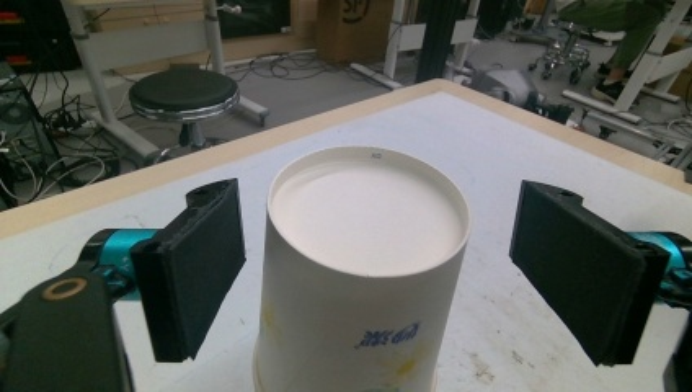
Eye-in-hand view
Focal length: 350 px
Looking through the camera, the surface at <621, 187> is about 45 centimetres away.
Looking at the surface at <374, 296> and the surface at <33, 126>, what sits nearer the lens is the surface at <374, 296>.
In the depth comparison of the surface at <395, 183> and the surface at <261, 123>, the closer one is the surface at <395, 183>.
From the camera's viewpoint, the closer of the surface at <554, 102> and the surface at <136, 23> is the surface at <136, 23>.
